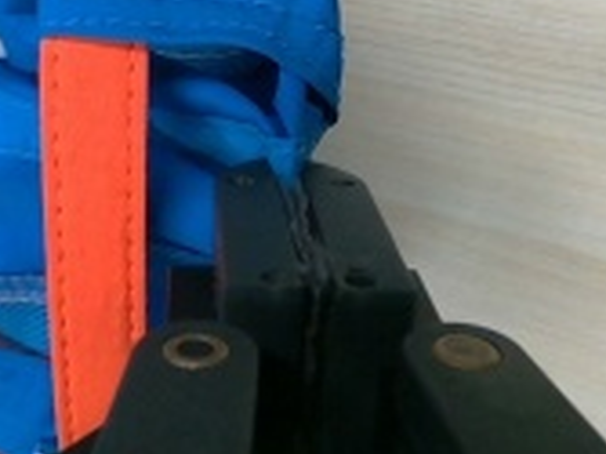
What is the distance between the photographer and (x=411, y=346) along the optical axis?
0.07m

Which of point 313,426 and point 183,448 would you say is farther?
point 313,426

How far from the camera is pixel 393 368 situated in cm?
8.1

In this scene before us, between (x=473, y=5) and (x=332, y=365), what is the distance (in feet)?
0.45

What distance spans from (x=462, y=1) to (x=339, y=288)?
0.14 meters

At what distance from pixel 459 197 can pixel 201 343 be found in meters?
0.14

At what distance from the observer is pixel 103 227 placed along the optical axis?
0.10 meters

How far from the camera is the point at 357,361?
3.17 inches

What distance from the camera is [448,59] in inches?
7.78

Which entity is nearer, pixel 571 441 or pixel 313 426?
pixel 571 441

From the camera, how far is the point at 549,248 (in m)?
0.20

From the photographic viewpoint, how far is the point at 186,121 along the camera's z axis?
0.12m

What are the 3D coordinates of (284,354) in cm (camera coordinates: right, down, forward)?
(-0.2, 1.3, 8.3)

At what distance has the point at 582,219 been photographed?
7.67 inches

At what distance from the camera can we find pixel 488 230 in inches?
7.90

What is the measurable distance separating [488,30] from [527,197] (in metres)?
0.04

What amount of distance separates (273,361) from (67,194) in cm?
3.8

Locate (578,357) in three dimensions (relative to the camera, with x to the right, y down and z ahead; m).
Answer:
(0.065, 0.031, 0.199)

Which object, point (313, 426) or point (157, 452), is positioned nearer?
point (157, 452)

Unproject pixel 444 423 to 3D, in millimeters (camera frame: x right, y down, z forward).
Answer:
(11, 15, 65)

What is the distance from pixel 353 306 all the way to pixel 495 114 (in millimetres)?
129
